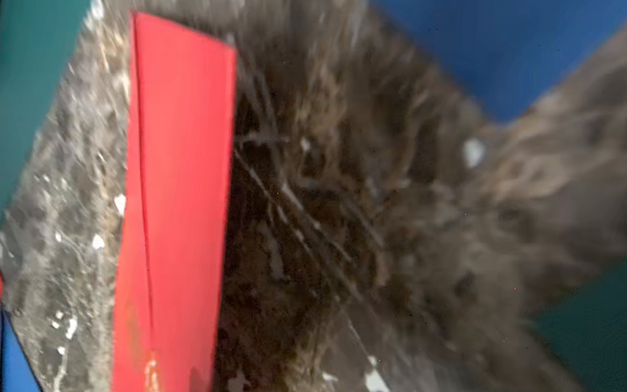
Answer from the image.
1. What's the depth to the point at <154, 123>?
In this image, the depth of the point at <154, 123> is roughly 13.9 centimetres.
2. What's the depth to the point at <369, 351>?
In this image, the depth of the point at <369, 351> is roughly 11.8 centimetres.
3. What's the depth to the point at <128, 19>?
In this image, the depth of the point at <128, 19> is roughly 15.0 centimetres.
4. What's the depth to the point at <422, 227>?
In this image, the depth of the point at <422, 227> is roughly 10.6 centimetres.
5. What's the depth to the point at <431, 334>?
In this image, the depth of the point at <431, 334> is roughly 10.9 centimetres.
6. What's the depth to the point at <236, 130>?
In this image, the depth of the point at <236, 130> is roughly 13.0 centimetres.
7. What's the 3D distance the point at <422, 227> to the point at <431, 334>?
In the real scene, the point at <422, 227> and the point at <431, 334> are separated by 2.2 centimetres, point to point.
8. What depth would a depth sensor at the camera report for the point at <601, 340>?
The distance between the camera and the point at <601, 340> comes out to 9.3 centimetres.
